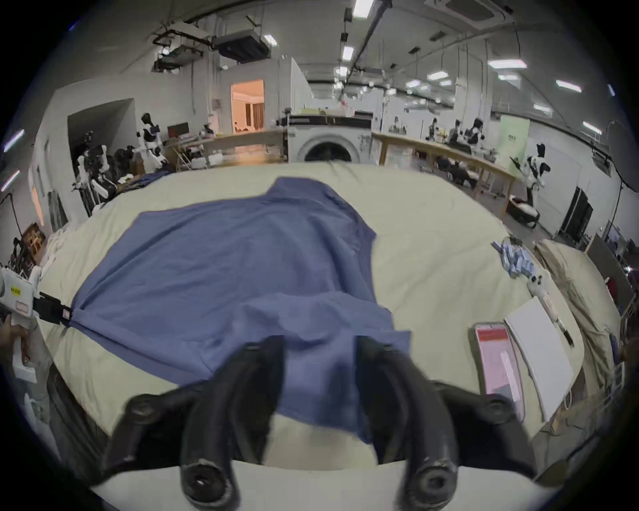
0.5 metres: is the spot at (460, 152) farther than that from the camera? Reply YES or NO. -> YES.
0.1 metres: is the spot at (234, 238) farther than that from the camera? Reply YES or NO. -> YES.
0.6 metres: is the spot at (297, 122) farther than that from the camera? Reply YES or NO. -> YES.
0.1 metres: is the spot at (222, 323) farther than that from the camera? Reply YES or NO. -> YES.
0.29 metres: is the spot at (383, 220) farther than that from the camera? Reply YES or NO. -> YES.
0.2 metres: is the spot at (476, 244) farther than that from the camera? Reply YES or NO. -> YES.
